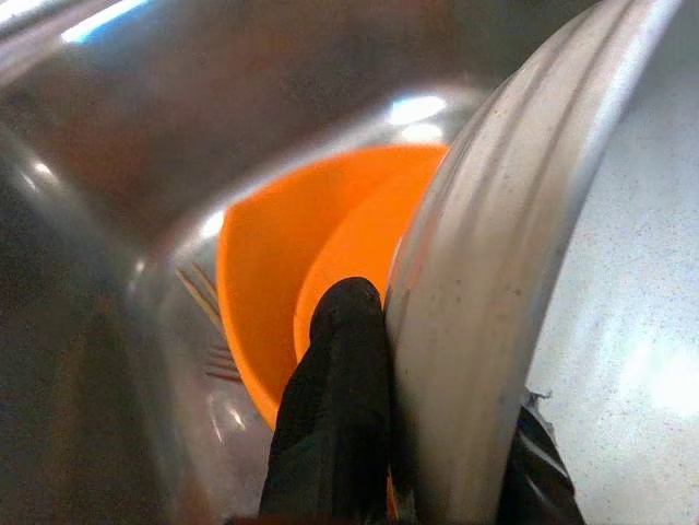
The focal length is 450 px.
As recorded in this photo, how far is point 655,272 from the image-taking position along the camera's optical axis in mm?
135

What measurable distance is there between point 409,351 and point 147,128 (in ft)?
0.827

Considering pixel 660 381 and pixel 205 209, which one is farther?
pixel 205 209

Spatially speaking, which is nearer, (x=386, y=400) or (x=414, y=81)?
(x=386, y=400)

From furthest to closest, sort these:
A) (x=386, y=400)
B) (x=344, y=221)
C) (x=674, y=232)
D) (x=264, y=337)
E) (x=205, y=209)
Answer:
(x=205, y=209) > (x=344, y=221) > (x=264, y=337) > (x=674, y=232) > (x=386, y=400)

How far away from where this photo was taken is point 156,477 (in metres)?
0.205

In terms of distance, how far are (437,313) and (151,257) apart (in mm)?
254

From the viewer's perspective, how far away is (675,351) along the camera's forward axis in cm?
14.0

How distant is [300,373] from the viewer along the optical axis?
0.070 meters

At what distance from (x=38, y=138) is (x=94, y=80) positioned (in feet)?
0.142

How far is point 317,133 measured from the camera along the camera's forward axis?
1.035 ft

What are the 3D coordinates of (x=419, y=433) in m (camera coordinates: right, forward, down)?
(0.010, 0.064, 0.025)

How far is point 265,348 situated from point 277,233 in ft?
0.209

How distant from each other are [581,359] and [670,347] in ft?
0.097

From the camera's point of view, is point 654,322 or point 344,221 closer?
point 654,322

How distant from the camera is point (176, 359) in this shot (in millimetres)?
256

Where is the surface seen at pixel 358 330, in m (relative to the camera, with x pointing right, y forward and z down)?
(0.001, 0.075, 0.011)

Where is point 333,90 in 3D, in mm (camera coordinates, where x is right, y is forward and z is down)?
(-14, 309, -122)

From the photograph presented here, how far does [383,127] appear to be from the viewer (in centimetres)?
32.2

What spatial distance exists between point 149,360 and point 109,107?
0.471 feet

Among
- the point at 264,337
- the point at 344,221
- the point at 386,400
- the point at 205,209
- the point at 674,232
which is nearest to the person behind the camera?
the point at 386,400

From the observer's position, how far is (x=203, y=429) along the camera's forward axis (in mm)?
234

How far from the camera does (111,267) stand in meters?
0.256
